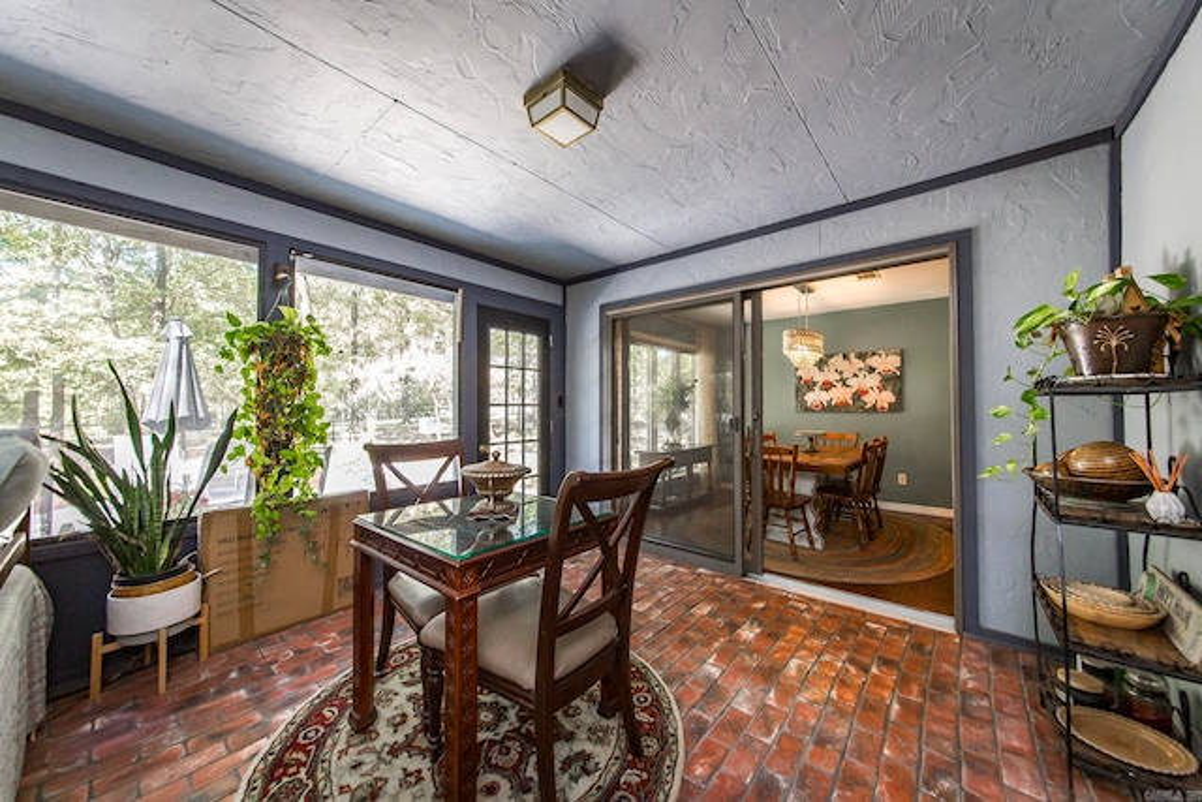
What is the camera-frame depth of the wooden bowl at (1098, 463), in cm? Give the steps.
Edges: (1061, 460), (1139, 466)
Real size across the line of sight ≈ 25.0 cm
Size in the image = √((1139 - 1061)² + (466 - 460)²) = 78 px
Focal length ≈ 430 px
Depth = focal length × real size / size in the image = 430 × 25.0 / 78 = 137.8 cm
